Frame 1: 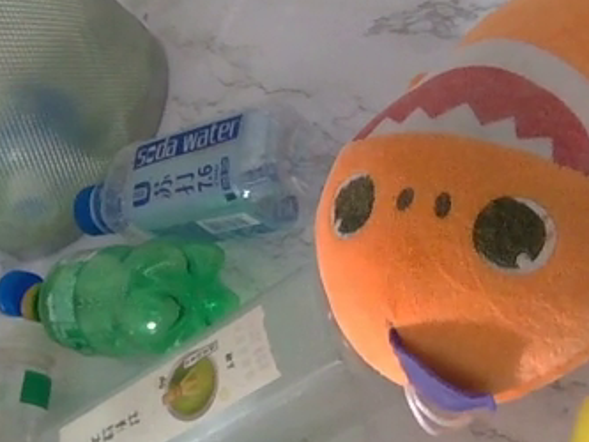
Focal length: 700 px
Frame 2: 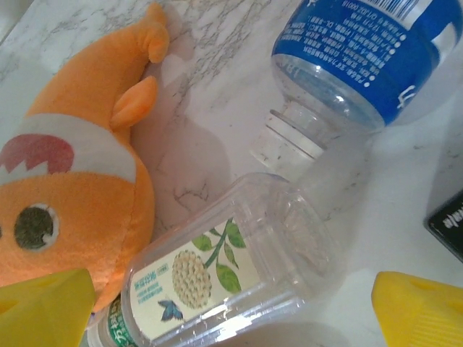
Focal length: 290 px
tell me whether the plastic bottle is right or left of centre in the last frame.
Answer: Right.
